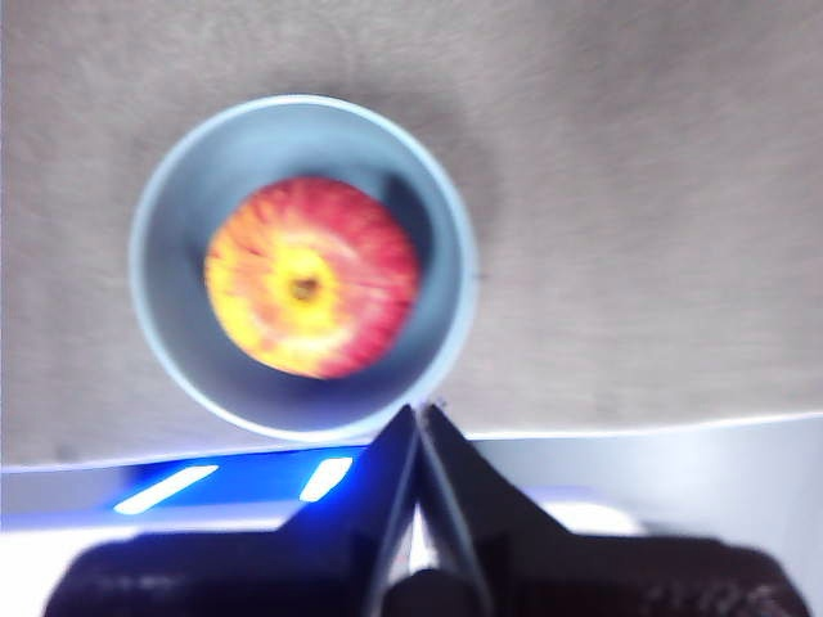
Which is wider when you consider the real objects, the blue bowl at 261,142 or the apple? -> blue bowl
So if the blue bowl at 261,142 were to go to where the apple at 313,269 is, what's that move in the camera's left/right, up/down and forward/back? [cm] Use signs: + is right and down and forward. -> 2.5, 5.2, -2.7
